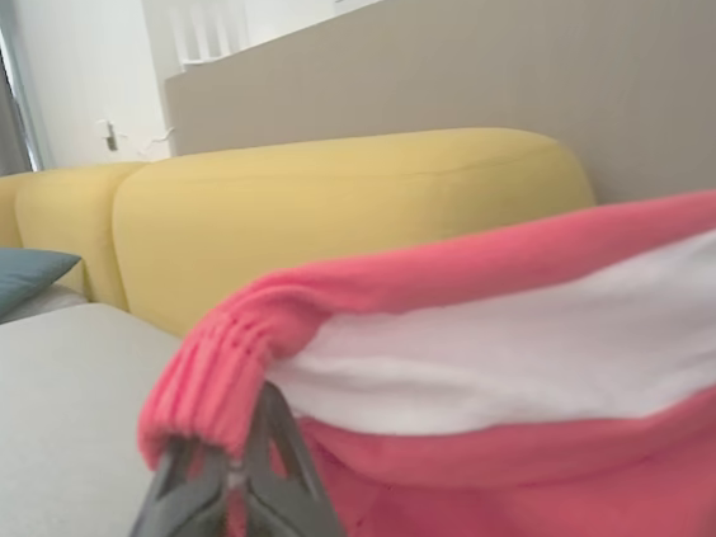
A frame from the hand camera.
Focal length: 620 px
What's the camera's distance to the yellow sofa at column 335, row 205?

84.0 cm

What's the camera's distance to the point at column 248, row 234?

100.9 cm

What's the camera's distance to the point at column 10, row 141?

326.7 cm

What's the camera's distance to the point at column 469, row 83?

103.0 cm

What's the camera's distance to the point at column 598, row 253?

12.1 cm

